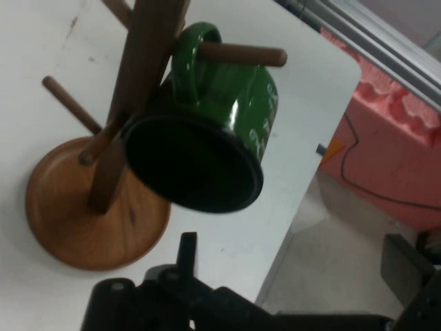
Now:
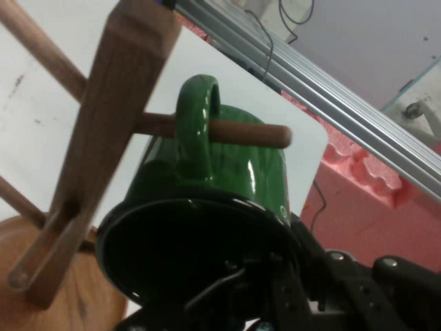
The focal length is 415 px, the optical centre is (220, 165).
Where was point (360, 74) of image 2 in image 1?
[403, 10]
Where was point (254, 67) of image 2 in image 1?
[292, 4]
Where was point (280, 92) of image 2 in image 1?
[319, 30]
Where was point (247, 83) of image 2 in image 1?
[282, 20]
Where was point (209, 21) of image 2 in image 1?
out of view
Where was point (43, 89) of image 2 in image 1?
[94, 30]
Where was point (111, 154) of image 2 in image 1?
[152, 72]
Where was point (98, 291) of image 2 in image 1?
[146, 202]
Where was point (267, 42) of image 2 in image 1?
out of view
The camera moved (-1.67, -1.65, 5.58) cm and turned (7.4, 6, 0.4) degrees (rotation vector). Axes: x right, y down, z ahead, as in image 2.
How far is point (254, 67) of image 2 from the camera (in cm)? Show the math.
In image 1: (292, 4)
Lens distortion: small
Corrected for the turn = (292, 4) rotated by (-7.4, -6, -0.4) degrees = (245, 64)
Disparity in x = 245 − 254 = -9 px, too small to triangulate
Estimated depth ≈ 85.2 cm
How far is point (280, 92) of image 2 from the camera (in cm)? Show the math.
In image 1: (319, 30)
Lens distortion: small
Corrected for the turn = (319, 30) rotated by (-7.4, -6, -0.4) degrees = (271, 89)
Disparity in x = 271 − 280 = -9 px, too small to triangulate
Estimated depth ≈ 90.5 cm
